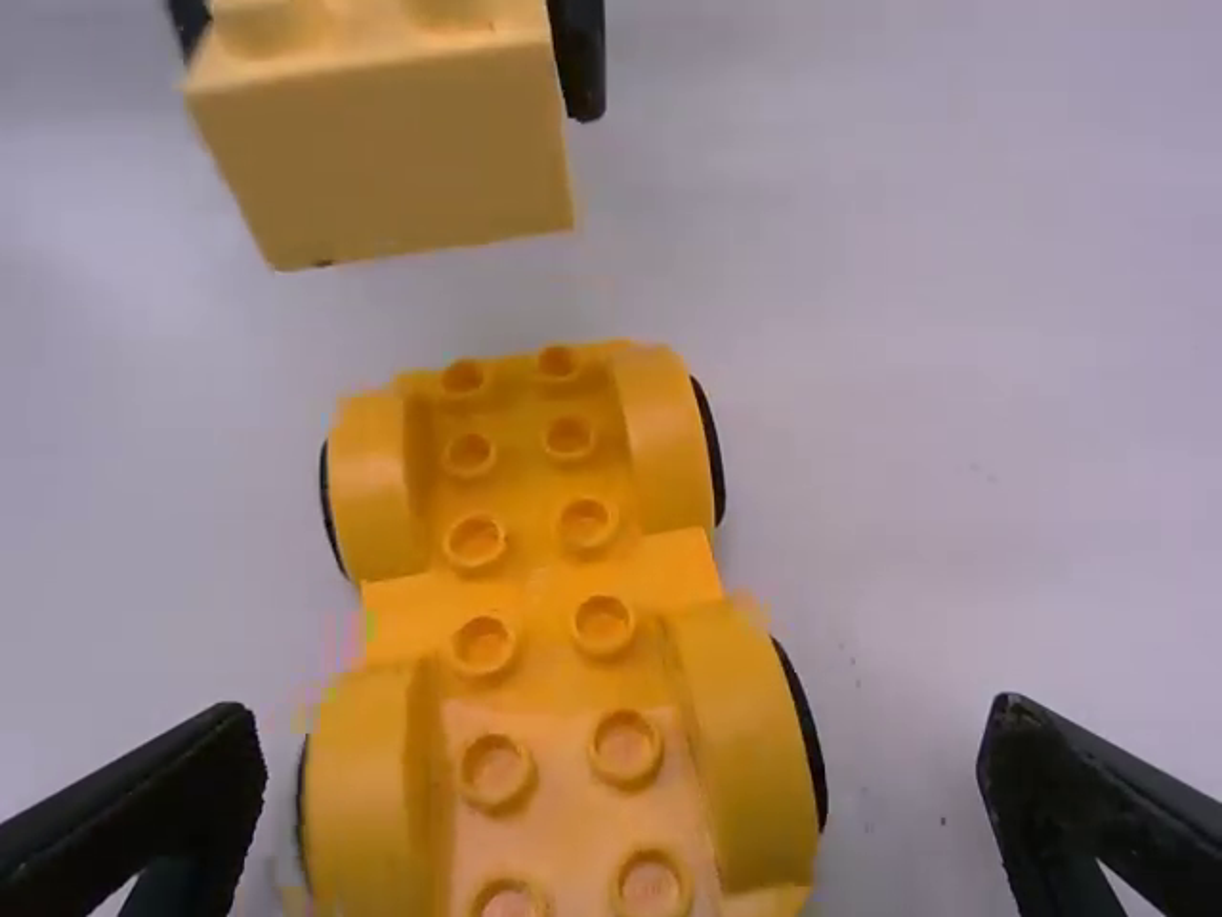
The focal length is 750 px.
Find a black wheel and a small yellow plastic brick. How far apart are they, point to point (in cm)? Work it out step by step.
Black wheel: pixel (791, 677), depth: about 9.4 cm
Small yellow plastic brick: pixel (371, 128), depth: about 6.5 cm
Offset across the image: about 7.1 cm
Depth offset = 9.4 - 6.5 = 2.9 cm
Distance = sqrt(offset across the image^2 + depth offset^2) = sqrt(7.1^2 + 2.9^2) = 7.7 cm
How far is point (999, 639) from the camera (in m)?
0.121
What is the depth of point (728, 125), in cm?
21.5
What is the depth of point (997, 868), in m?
0.101
